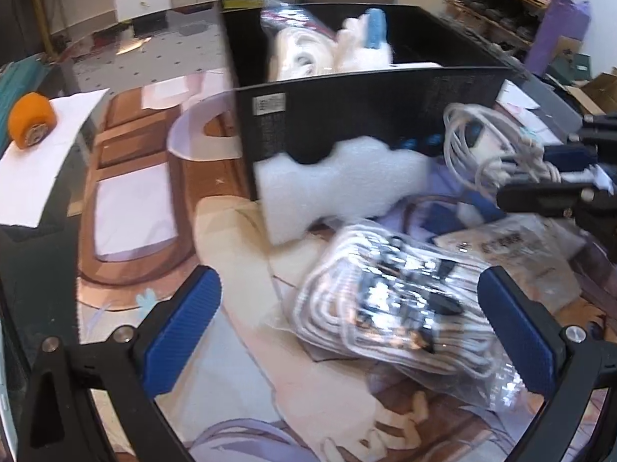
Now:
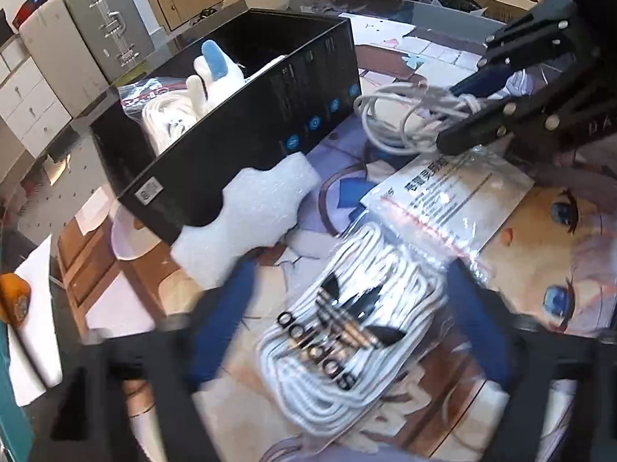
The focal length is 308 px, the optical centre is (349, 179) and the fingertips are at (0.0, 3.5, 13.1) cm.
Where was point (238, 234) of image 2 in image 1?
[337, 194]
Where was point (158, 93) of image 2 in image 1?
[304, 26]
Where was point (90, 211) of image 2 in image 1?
[163, 91]
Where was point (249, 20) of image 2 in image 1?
[410, 14]
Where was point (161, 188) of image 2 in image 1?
[282, 109]
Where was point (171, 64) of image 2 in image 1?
[326, 8]
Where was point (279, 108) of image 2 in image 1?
[421, 107]
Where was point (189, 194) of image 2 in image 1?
[296, 130]
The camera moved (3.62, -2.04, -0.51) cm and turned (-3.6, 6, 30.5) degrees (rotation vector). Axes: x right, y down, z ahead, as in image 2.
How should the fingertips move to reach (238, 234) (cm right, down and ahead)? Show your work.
Match in image 1: (337, 194)
Lens distortion: too large to triangulate
Depth ≈ 14.9 cm
Right of the camera ≈ -5.7 cm
Down from the camera ≈ 2.9 cm
Offset = (right, down, depth) - fingertips = (-5.7, 2.9, 14.9) - (0.0, 3.5, 13.1) = (-5.7, -0.6, 1.8) cm
Between the fingers? no
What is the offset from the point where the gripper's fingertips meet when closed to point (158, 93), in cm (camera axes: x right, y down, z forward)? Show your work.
Match in image 1: (304, 26)
Lens distortion: too large to triangulate
Depth ≈ 18.6 cm
Right of the camera ≈ -13.9 cm
Down from the camera ≈ -6.2 cm
Offset = (right, down, depth) - fingertips = (-13.9, -6.2, 18.6) - (0.0, 3.5, 13.1) = (-13.9, -9.7, 5.5) cm
Between the fingers? no
